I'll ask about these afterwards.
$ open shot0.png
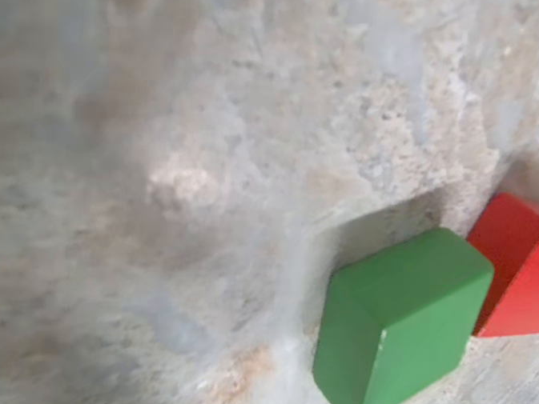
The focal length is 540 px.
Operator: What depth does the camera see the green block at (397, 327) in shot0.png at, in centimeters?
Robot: 9.0 centimeters
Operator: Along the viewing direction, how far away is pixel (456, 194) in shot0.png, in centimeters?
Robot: 10.8 centimeters
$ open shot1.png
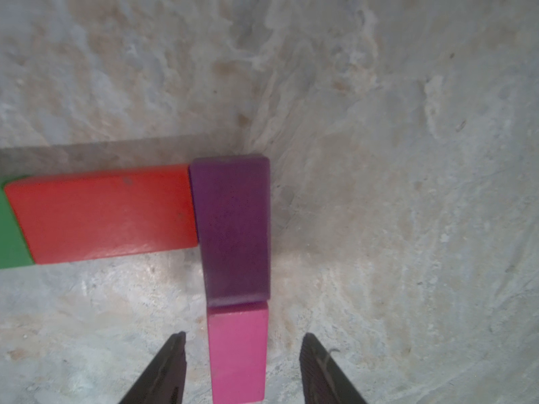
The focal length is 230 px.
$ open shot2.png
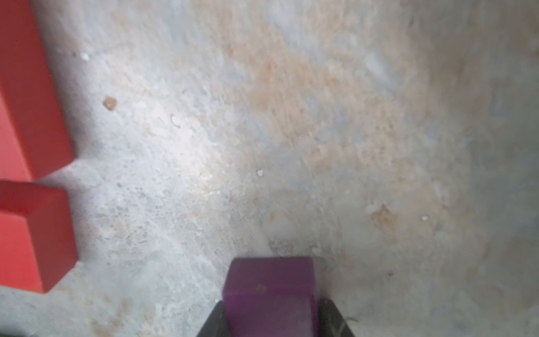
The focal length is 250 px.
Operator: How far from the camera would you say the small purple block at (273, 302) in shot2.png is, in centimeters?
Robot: 7.9 centimeters
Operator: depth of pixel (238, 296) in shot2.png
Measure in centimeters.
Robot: 8.0 centimeters
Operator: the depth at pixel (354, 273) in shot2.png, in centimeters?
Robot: 9.2 centimeters
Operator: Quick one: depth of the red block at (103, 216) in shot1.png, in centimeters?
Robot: 7.6 centimeters
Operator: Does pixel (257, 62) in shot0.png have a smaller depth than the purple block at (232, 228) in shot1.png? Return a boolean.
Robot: True
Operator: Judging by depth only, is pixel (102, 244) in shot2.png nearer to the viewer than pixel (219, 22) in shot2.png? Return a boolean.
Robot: False
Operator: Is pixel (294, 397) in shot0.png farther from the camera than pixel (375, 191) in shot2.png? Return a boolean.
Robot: True
